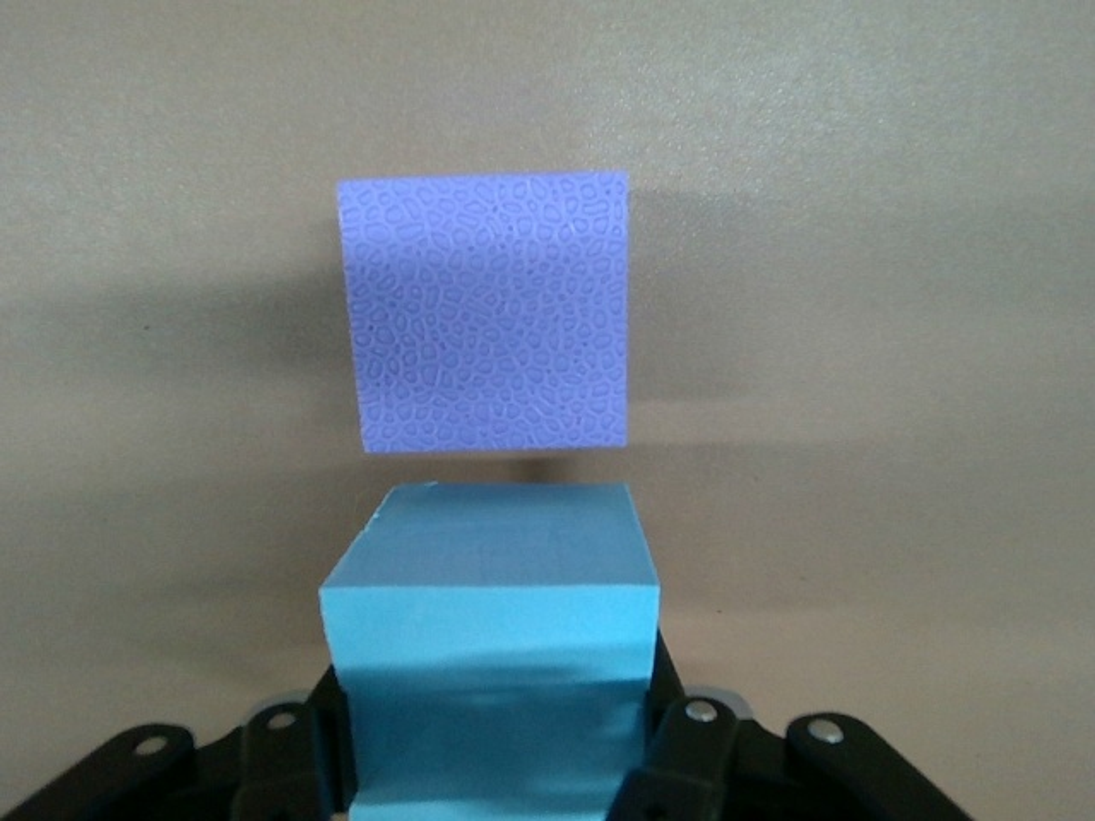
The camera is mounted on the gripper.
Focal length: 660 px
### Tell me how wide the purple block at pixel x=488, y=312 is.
5.7 centimetres.

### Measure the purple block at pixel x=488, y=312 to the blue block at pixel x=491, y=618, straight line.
6.0 centimetres.

